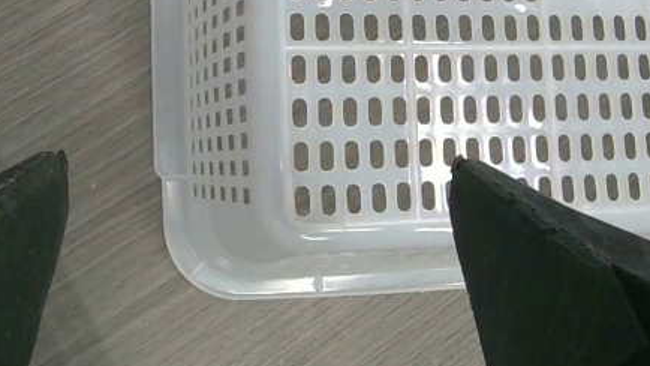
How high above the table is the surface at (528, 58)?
0.101 m
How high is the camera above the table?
0.330 m
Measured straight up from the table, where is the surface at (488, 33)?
0.098 m
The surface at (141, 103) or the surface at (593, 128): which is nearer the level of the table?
the surface at (141, 103)
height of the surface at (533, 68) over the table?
0.099 m
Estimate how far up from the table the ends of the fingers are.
0.181 m
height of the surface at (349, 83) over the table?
0.101 m
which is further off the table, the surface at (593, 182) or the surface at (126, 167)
the surface at (593, 182)
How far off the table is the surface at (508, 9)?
0.100 m
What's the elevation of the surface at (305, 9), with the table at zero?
0.100 m
